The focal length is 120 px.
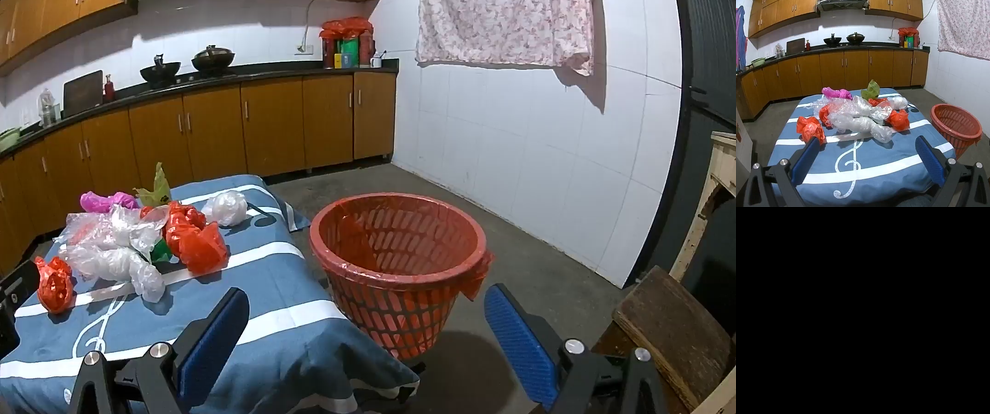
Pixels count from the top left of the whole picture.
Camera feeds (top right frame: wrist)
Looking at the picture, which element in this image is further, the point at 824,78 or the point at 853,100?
the point at 824,78

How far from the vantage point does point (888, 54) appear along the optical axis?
1689 millimetres

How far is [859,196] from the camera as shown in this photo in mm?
172

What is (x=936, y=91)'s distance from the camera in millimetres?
1752

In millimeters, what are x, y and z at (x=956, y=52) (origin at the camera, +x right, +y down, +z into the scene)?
(1334, -747, 1142)

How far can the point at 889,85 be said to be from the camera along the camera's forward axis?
6.389 feet

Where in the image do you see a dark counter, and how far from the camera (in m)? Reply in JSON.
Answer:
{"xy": [863, 47], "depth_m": 1.575}

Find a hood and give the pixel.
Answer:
(842, 1)

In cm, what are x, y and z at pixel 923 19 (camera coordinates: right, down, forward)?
(117.5, -170.5, 160.9)

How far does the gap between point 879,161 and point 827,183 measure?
0.130m

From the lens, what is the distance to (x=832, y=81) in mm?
1733

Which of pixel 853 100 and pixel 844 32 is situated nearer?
pixel 853 100

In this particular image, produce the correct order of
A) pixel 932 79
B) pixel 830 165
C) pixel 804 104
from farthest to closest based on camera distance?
pixel 932 79 > pixel 804 104 > pixel 830 165

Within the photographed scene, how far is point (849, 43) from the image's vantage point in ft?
6.030

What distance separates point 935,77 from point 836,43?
1805 mm

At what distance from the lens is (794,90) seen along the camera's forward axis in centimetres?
165.9

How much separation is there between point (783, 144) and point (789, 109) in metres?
1.477

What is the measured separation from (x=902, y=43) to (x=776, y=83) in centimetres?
246.7

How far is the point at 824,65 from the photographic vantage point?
5.236 ft
